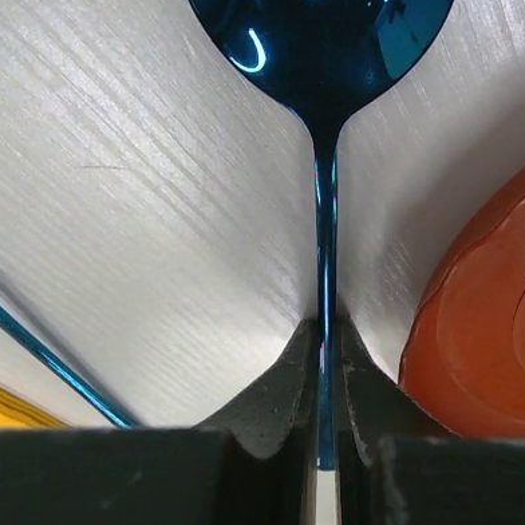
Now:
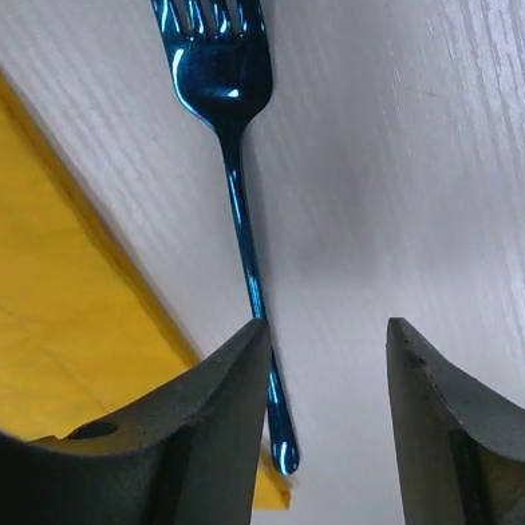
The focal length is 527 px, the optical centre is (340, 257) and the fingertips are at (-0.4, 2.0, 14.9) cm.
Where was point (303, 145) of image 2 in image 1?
[17, 234]
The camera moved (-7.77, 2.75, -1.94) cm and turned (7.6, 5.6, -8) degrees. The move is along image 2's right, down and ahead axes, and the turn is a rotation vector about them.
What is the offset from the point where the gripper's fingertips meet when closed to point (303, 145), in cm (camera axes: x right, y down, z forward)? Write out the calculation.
Match in image 1: (17, 234)
Lens distortion: small
Corrected for the turn = (17, 234) rotated by (-7.6, -5.6, 8) degrees = (-55, 253)
Disparity in x = -55 − 303 = -358 px
Pixels from centre = -55 − 340 = -395 px
Depth = (focal length × move right − pixels from centre × move ahead) ÷ disparity = (527 × (-7.77) − (-395) × (-1.94)) ÷ (-358) = (-4094.79 − 766.3) ÷ (-358) = -4861.09 ÷ (-358) = 13.6 cm
Right of the camera = (x − centre x) × depth ÷ focal length = (303 − 340) × 13.6 ÷ 527 = -1.0 cm
Down from the camera = (y − centre y) × depth ÷ focal length = (145 − 257) × 13.6 ÷ 527 = -2.9 cm
Offset = (right, down, depth) − fingertips = (-1.0, -2.9, 13.6) − (-0.4, 2.0, 14.9) = (-0.6, -4.9, -1.3) cm
Between the fingers? no
